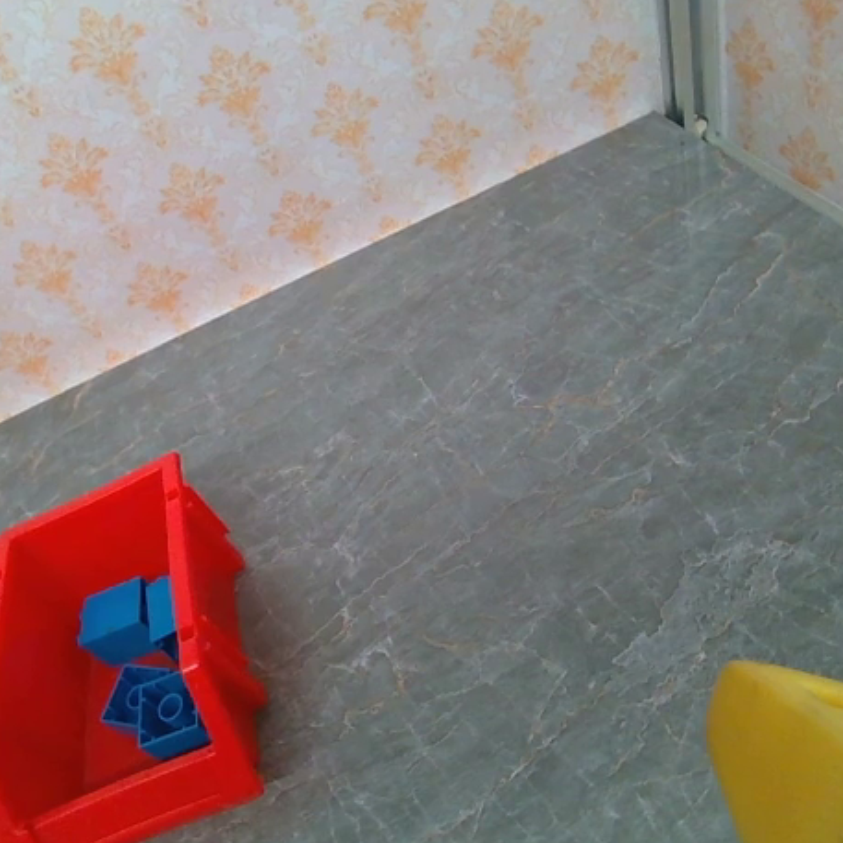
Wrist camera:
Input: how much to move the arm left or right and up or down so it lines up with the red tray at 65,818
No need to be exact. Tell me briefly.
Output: 126 mm left and 225 mm down.
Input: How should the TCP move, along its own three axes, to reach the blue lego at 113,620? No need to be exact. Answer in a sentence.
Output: Move 131 mm left, 203 mm down and 247 mm forward.
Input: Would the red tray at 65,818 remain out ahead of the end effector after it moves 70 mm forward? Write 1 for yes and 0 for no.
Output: 1
